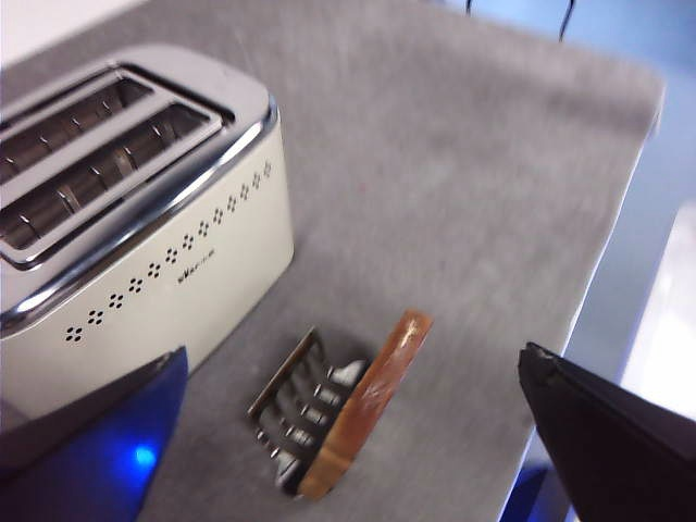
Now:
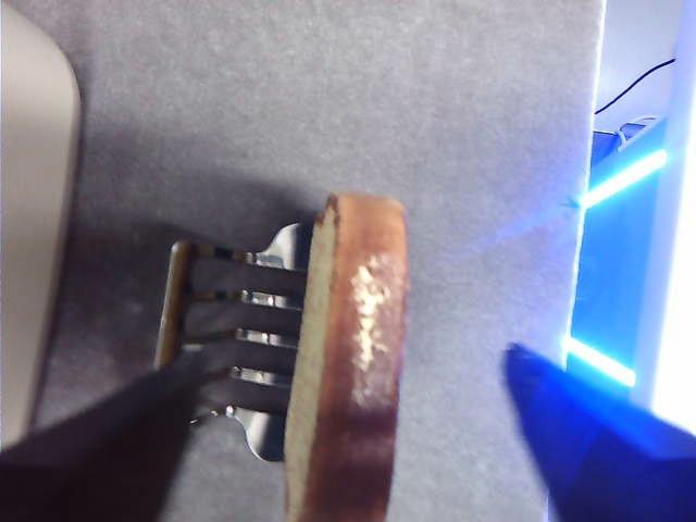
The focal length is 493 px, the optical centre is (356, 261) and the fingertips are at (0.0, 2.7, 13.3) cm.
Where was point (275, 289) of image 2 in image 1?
[336, 391]
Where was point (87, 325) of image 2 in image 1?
[224, 366]
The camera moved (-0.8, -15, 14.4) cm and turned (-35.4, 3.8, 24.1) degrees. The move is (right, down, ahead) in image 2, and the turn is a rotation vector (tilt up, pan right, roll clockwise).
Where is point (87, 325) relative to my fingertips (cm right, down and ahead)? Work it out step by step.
Same point in image 1: (224, 366)
Lens distortion: small
With the camera's turn undone = (224, 366) rotated by (35.4, -3.8, -24.1) degrees = (175, 114)
Parallax in y = 114 - 325 = -211 px
Pixels from centre = 114 - 261 = -147 px
Depth = (focal length · move down - pixels from centre · move ahead) / parallax = (493 · (-15) - (-147) · 14.4) / (-211) = (-7395 - (-2116.8)) / (-211) = -5278.2 / (-211) = 25.0 cm
Right of the camera = (x - centre x) · depth / focal length = (87 - 356) · 25.0 / 493 = -13.6 cm
Down from the camera = (y - centre y) · depth / focal length = (325 - 261) · 25.0 / 493 = 3.2 cm
Offset = (right, down, depth) - fingertips = (-13.6, 3.2, 25.0) - (0.0, 2.7, 13.3) = (-13.6, 0.5, 11.7) cm
If I closed now, would that point be between the fingertips? no
